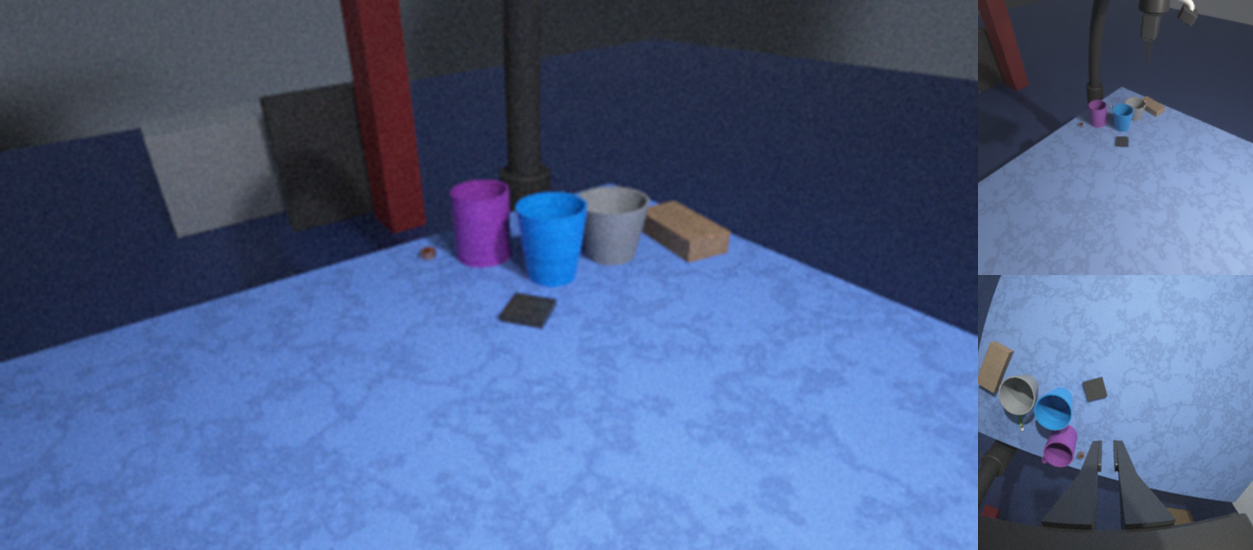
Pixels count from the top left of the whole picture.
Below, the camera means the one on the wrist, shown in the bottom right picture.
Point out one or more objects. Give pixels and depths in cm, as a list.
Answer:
- mug [1060,450]: 51.0 cm
- cup [1054,408]: 47.6 cm
- nut [1080,456]: 55.1 cm
- tile [1095,389]: 47.0 cm
- pen [1021,422]: 49.1 cm
- box [994,366]: 40.2 cm

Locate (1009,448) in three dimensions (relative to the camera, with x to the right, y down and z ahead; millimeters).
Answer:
(-368, 128, 602)

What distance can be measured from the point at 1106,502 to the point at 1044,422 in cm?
135.8

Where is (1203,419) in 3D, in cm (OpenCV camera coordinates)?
(26.4, 2.2, 54.2)

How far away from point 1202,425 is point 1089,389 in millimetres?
349

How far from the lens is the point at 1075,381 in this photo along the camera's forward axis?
18.44 inches

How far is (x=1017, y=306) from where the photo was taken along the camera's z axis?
379 mm

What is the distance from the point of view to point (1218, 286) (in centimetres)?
39.2

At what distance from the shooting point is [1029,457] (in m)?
1.314

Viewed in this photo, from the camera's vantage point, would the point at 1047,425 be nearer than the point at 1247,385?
Yes

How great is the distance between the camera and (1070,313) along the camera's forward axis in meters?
0.403

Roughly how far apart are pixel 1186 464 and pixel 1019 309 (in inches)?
26.12

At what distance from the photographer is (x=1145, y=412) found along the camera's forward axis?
1.693 feet

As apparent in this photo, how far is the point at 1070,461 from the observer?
45.3cm

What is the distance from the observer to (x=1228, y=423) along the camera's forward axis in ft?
1.825

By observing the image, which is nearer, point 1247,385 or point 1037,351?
point 1037,351

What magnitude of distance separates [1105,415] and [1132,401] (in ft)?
0.258
